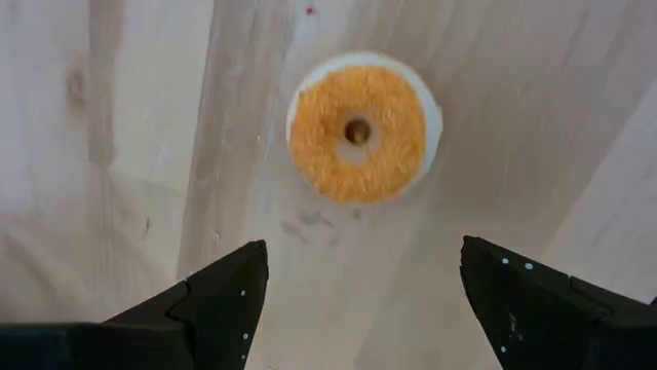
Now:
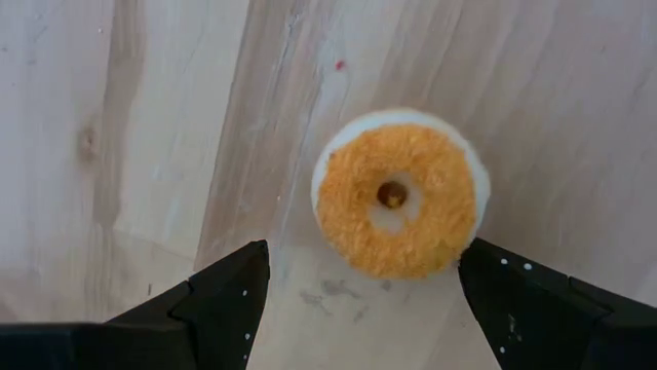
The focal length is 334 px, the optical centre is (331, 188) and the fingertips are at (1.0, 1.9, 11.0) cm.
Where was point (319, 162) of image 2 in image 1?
[292, 102]
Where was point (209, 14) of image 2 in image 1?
out of view
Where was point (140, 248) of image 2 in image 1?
[135, 187]
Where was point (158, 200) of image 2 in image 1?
[152, 143]
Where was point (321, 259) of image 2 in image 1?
[296, 189]
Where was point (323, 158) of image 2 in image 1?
[295, 98]
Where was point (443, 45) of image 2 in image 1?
out of view
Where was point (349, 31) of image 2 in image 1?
out of view
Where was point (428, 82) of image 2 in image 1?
[391, 28]
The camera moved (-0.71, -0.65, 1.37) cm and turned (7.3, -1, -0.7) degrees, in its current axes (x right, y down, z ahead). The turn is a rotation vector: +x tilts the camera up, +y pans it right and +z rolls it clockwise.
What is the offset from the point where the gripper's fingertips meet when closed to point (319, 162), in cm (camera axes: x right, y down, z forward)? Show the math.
Match in image 1: (292, 102)
Lens distortion: small
Corrected for the turn = (292, 102) rotated by (-7.3, 1, 0.7) degrees = (300, 146)
Shift in x = 300 - 319 = -19 px
Pixels from centre = 300 - 331 = -31 px
Depth = (focal length × move right - pixels from centre × move ahead) / shift = (334 × (-0.71) - (-31) × 1.37) / (-19) = (-237.14 - (-42.47)) / (-19) = -194.67 / (-19) = 10.2 cm
Right of the camera = (x - centre x) × depth / focal length = (319 - 331) × 10.2 / 334 = -0.4 cm
Down from the camera = (y - centre y) × depth / focal length = (162 - 188) × 10.2 / 334 = -0.8 cm
Offset = (right, down, depth) - fingertips = (-0.4, -0.8, 10.2) - (1.0, 1.9, 11.0) = (-1.4, -2.7, -0.8) cm
Would closing now pinch that exact spot? no
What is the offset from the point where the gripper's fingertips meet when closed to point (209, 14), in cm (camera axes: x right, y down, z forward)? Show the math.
Match in image 1: out of view, so can't triangulate
Depth ≈ 10.2 cm
Right of the camera = (x - centre x) × depth / focal length = (209 - 331) × 10.2 / 334 = -3.7 cm
Down from the camera = (y - centre y) × depth / focal length = (14 - 188) × 10.2 / 334 = -5.3 cm
Offset = (right, down, depth) - fingertips = (-3.7, -5.3, 10.2) - (1.0, 1.9, 11.0) = (-4.7, -7.2, -0.8) cm
Would closing now pinch that exact spot? no
